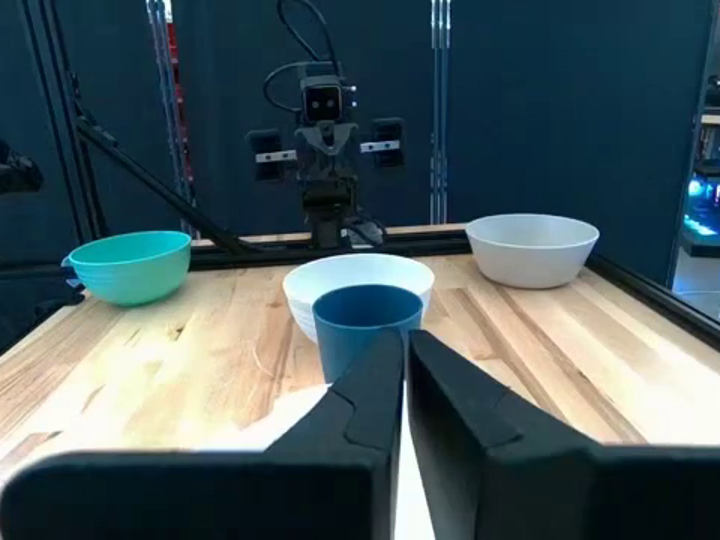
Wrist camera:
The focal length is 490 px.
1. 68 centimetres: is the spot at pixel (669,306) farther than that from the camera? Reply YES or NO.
NO
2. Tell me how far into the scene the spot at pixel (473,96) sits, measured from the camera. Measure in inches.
59.4
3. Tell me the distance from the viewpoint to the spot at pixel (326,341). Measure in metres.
0.335
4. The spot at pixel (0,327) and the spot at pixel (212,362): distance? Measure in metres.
1.338
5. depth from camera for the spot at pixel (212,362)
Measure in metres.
0.492
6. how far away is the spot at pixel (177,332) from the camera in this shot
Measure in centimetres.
56.0
